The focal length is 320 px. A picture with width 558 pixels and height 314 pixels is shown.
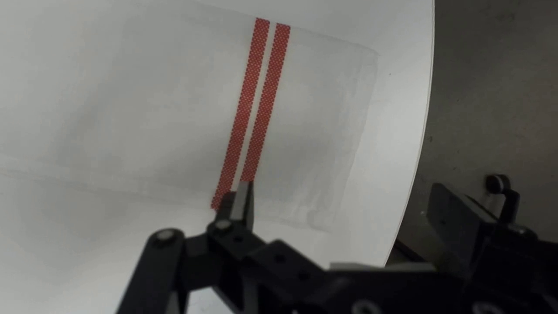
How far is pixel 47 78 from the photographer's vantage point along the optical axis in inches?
8.58

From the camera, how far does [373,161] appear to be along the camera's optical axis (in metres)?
0.243

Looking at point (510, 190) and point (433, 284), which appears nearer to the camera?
point (433, 284)

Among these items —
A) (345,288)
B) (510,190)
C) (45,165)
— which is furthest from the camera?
(510,190)

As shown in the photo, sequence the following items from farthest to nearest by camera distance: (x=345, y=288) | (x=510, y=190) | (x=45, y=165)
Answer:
1. (x=510, y=190)
2. (x=45, y=165)
3. (x=345, y=288)

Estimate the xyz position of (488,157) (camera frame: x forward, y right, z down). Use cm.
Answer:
(107.9, 70.5, -0.1)

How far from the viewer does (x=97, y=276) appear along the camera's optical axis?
24.2 centimetres

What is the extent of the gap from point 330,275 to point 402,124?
185 millimetres

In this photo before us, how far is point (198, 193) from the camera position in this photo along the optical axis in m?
0.238

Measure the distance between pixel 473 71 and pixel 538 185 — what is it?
0.464 m

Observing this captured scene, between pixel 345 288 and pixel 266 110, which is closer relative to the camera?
pixel 345 288

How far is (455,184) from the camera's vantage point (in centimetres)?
108.7

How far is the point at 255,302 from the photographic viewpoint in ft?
0.301

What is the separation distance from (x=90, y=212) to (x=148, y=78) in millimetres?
106

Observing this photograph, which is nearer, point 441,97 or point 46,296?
point 46,296

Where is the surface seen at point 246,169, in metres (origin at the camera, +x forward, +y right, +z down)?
(0.238, -0.025, 0.009)

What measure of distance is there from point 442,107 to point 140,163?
1.055 metres

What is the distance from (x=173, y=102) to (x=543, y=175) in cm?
131.8

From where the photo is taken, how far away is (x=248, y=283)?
0.094 metres

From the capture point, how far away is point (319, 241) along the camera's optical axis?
25.0 cm

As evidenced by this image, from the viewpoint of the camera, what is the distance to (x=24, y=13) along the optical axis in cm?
21.0

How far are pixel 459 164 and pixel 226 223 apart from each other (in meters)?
1.151

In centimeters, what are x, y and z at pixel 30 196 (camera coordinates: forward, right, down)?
(22.9, -17.9, 2.8)
